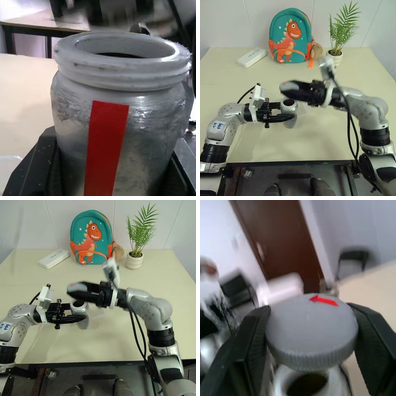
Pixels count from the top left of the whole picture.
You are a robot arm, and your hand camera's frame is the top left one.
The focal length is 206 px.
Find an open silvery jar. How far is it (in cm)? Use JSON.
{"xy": [118, 148], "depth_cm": 5.8}
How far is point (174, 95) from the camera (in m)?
0.060
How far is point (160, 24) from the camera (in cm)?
22.6
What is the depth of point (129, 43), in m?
0.075
